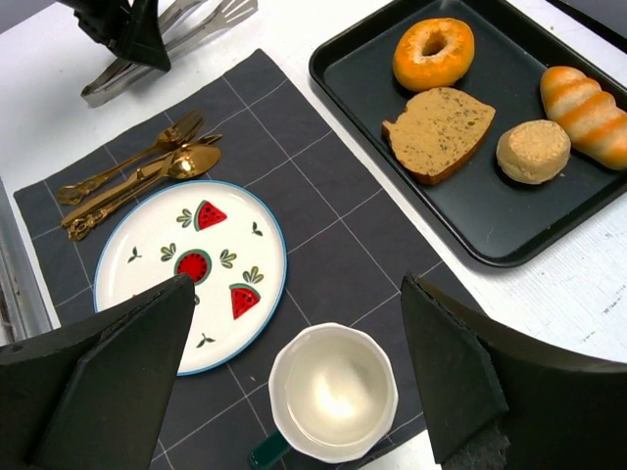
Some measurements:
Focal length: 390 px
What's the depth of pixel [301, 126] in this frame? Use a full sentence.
The estimated depth of pixel [301, 126] from the camera is 456 mm.
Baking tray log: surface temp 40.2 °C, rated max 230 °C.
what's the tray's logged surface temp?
40.2 °C
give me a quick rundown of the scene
A white surface is set with a dark grid-patterned mat holding a plate, a white mug and gold-coloured cutlery. A black tray of bread items sits at the upper right, and metal tongs lie at the upper left. Dark gripper fingers reach in from the bottom of the view.
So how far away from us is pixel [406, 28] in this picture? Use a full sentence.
From the viewpoint of this photo, pixel [406, 28] is 487 mm away.
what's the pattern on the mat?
Grid of thin light lines
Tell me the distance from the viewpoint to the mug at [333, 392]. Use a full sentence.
From the viewpoint of this photo, the mug at [333, 392] is 277 mm away.
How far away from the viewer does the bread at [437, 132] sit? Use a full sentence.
The distance between the lens and the bread at [437, 132] is 402 mm.
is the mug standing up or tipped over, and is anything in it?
The mug is upright and looks empty.
